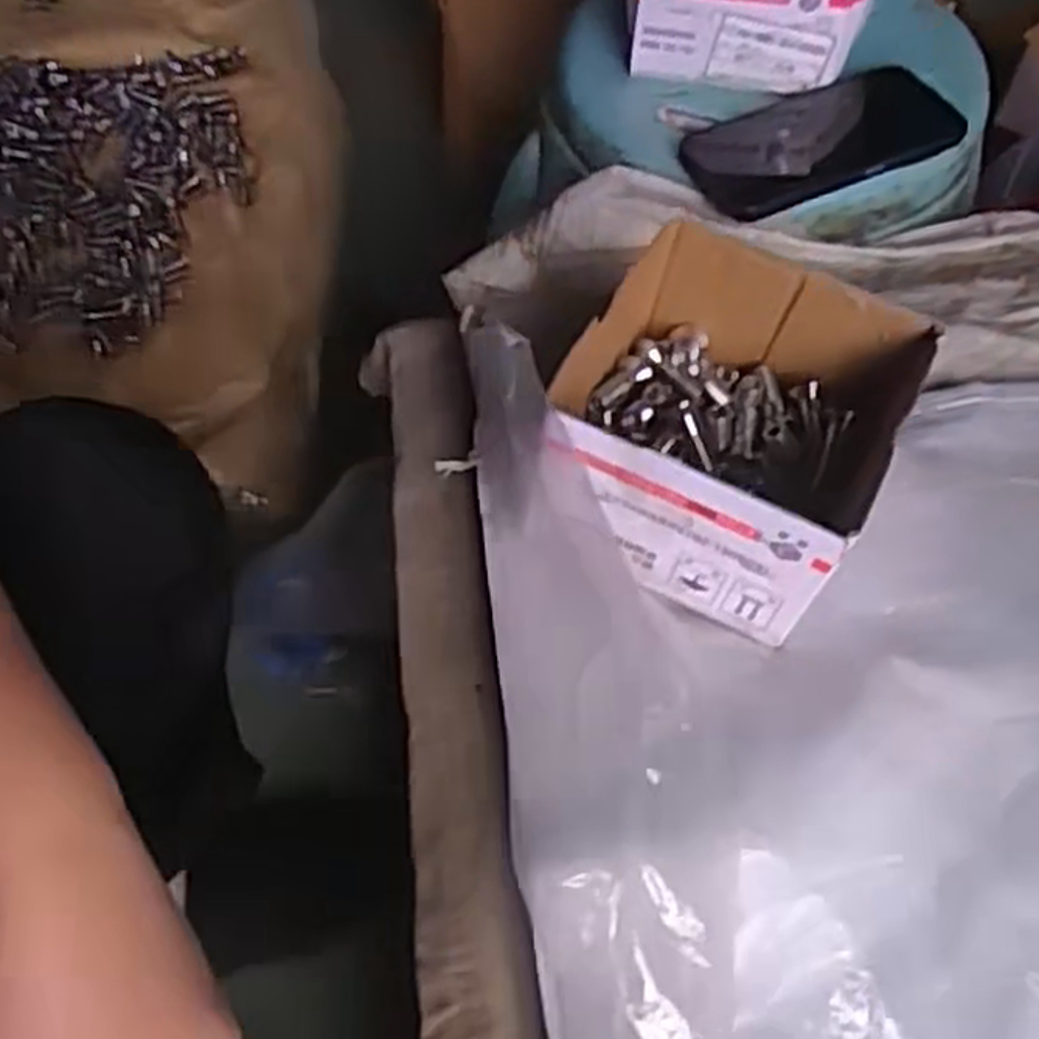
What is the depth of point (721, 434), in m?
0.443
